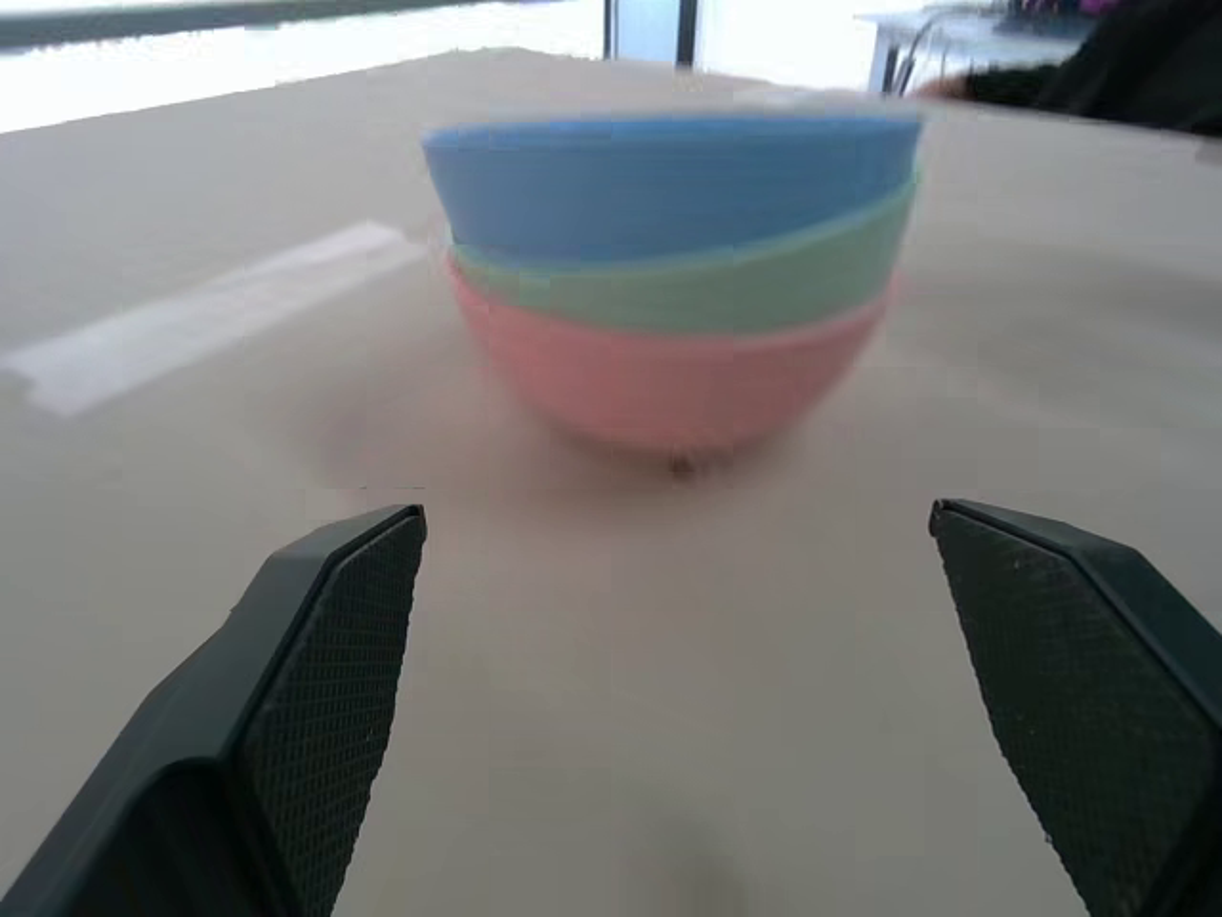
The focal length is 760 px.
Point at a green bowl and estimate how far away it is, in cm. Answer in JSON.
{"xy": [764, 274], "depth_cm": 18.2}
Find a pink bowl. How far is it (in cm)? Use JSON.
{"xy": [661, 377], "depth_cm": 19.6}
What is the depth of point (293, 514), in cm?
22.3
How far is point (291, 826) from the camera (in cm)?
6.2
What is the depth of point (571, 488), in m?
0.23
